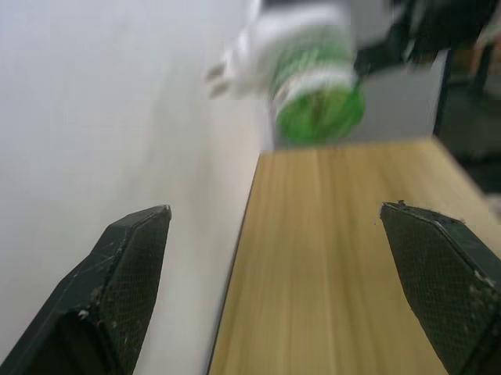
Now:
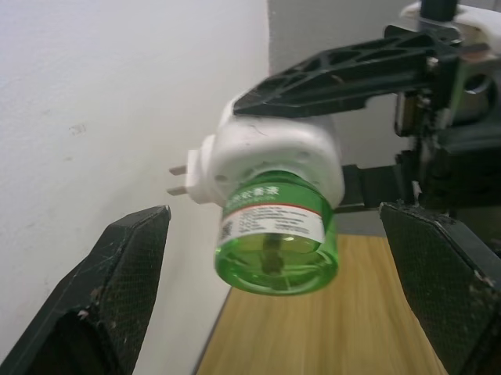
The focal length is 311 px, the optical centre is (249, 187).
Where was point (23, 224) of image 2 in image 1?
[96, 102]
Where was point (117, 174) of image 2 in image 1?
[150, 70]
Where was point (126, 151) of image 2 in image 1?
[152, 49]
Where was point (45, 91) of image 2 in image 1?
out of view
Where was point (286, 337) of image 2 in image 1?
[305, 221]
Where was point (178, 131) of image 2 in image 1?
[186, 36]
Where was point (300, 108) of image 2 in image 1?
out of view
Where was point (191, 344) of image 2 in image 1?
[225, 235]
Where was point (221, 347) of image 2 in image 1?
[249, 237]
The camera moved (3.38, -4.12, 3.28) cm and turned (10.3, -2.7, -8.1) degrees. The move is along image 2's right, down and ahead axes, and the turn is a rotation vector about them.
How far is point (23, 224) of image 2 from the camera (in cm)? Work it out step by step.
Same point in image 1: (96, 102)
Lens distortion: small
Without the rotation = (96, 102) rotated by (-10.3, 2.7, 8.1) degrees = (128, 143)
Parallax in x = 128 − 23 = 105 px
Pixels from centre = 128 − 249 = -121 px
Depth = (focal length × move right − pixels from centre × move ahead) / parallax = (311 × 3.38 − (-121) × 3.28) / 105 = (1051.18 − (-396.88)) / 105 = 1448.06 / 105 = 13.8 cm
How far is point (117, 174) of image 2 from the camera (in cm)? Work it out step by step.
Same point in image 1: (150, 70)
Lens distortion: small
Without the rotation = (150, 70) rotated by (-10.3, 2.7, 8.1) degrees = (183, 121)
Parallax in x = 183 − 117 = 66 px
Pixels from centre = 183 − 249 = -66 px
Depth = (focal length × move right − pixels from centre × move ahead) / parallax = (311 × 3.38 − (-66) × 3.28) / 66 = (1051.18 − (-216.48)) / 66 = 1267.66 / 66 = 19.2 cm
